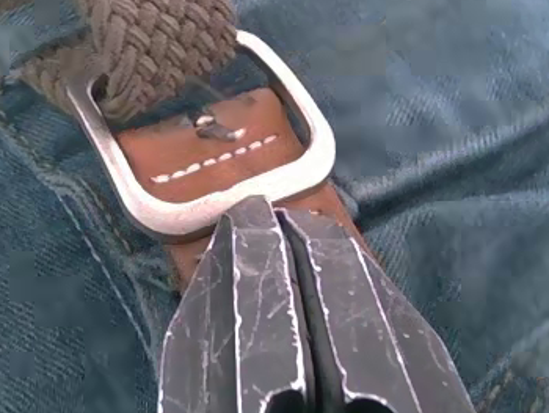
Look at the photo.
> Estimate depth: the silver buckle at (204,206). In cm, please. No need to be exact. Leave out the unit.
10
> Depth reading at the spot at (229,41)? In cm, please. No need to be exact. Leave out the unit.
12
> Is the spot at (507,361) less than 5 cm from the camera? Write 1 for yes and 0 for no.
0
> distance from camera to the spot at (458,176)? In cm, please. No need to be exact. Leave out the unit.
13
> How far does the spot at (138,296) lie from the point of view of this shot? In cm, please. No need to be exact. Leave out the unit.
11
> How much distance separates the camera from the spot at (457,18)? In cm, please. No need to be exact. Leave out the unit.
15
